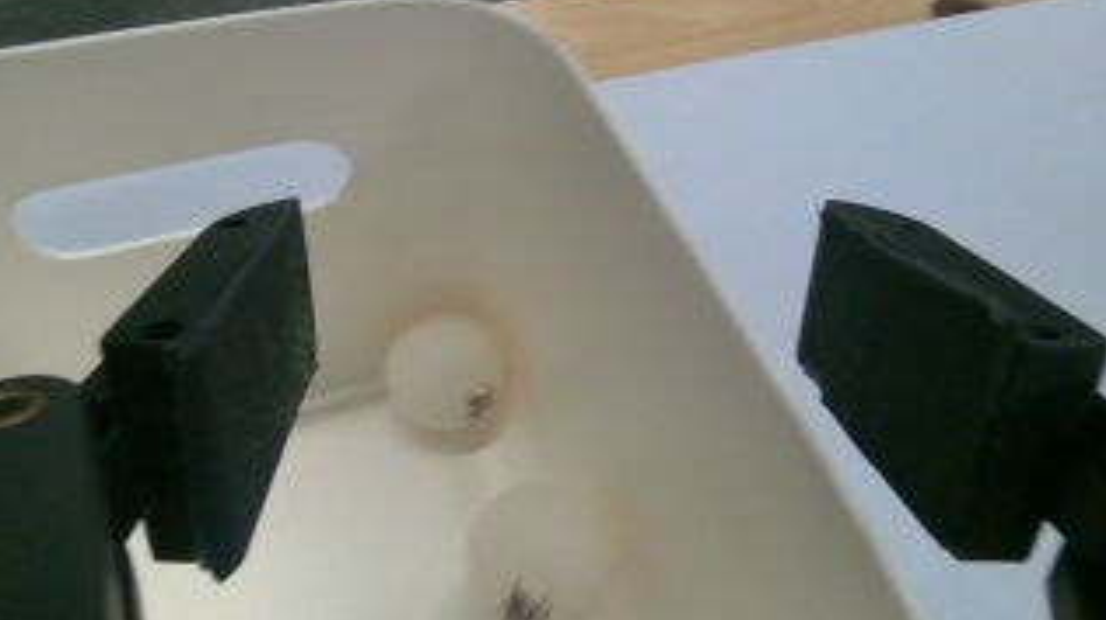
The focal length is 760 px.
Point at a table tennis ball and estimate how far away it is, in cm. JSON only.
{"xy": [442, 373], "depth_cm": 27.5}
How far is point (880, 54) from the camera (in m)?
0.41
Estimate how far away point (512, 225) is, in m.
0.22
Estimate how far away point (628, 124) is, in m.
0.37
